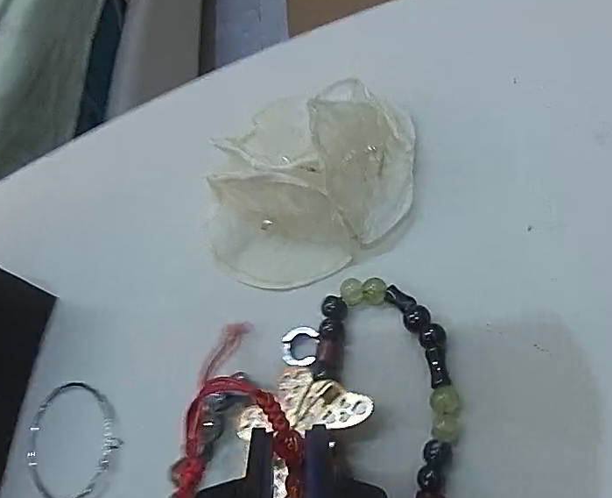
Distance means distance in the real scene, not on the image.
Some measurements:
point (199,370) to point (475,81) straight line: 145 millimetres
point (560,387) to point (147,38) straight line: 718 millimetres
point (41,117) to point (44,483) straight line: 378 millimetres
